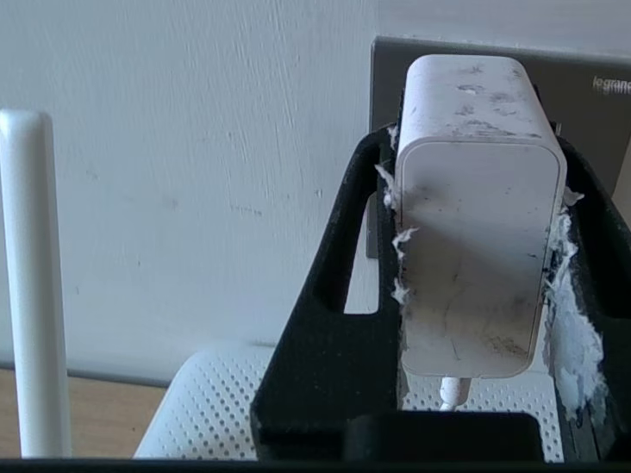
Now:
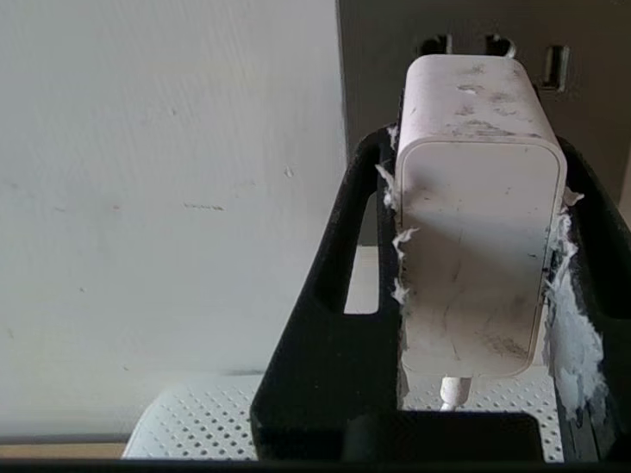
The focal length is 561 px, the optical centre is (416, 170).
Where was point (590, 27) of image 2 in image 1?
[582, 110]
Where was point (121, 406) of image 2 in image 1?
[161, 358]
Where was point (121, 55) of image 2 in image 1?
[192, 86]
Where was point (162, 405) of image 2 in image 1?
[196, 364]
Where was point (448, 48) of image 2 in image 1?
hidden
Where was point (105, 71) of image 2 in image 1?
[178, 97]
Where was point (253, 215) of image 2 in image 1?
[286, 222]
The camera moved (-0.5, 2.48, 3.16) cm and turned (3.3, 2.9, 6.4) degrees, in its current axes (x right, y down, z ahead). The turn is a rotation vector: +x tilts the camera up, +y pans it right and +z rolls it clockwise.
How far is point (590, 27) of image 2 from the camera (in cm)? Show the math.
In image 1: (582, 110)
Lens distortion: small
Without the rotation = (582, 110) rotated by (-3.3, -2.9, -6.4) degrees = (545, 127)
Shift in y = 127 - 27 = 100 px
Pixels from centre = 127 - 170 = -43 px
Depth = (focal length * move down - pixels from centre * move ahead) / shift = (561 * 2.48 - (-43) * 3.16) / 100 = (1391.28 - (-135.88)) / 100 = 1527.16 / 100 = 15.3 cm
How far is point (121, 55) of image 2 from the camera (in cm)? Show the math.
In image 1: (192, 86)
Lens distortion: small
Without the rotation = (192, 86) rotated by (-3.3, -2.9, -6.4) degrees = (153, 145)
Shift in y = 145 - 55 = 90 px
Pixels from centre = 145 - 170 = -25 px
Depth = (focal length * move down - pixels from centre * move ahead) / shift = (561 * 2.48 - (-25) * 3.16) / 90 = (1391.28 - (-79)) / 90 = 1470.28 / 90 = 16.3 cm
